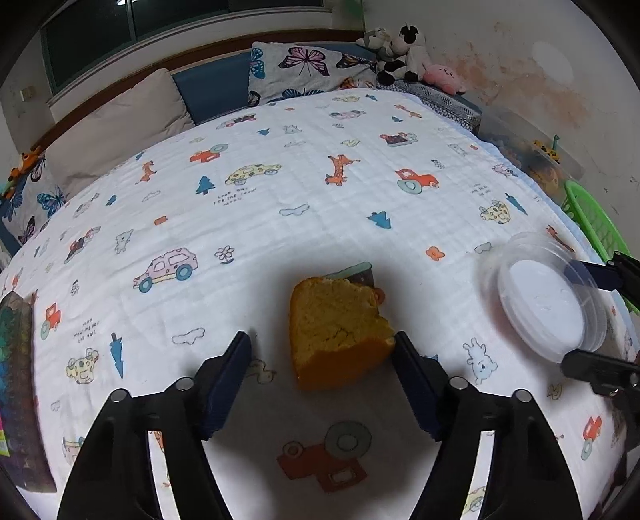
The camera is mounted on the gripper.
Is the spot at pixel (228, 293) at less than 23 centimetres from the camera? yep
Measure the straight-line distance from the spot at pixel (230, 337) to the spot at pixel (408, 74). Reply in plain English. The Euclidean distance from the spot at pixel (230, 337) to the spot at pixel (408, 74) measures 125.8 centimetres.
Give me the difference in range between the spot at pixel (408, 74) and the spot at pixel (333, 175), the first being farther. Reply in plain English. Relative to the spot at pixel (333, 175), the spot at pixel (408, 74) is further back by 60.9 centimetres.
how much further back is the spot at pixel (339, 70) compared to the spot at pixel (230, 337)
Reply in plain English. The offset in depth of the spot at pixel (339, 70) relative to the spot at pixel (230, 337) is 66.3 centimetres.
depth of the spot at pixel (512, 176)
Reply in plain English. The spot at pixel (512, 176) lies at roughly 22.1 centimetres from the camera.
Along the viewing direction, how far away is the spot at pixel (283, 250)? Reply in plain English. The distance from the camera to the spot at pixel (283, 250) is 15.6 centimetres.
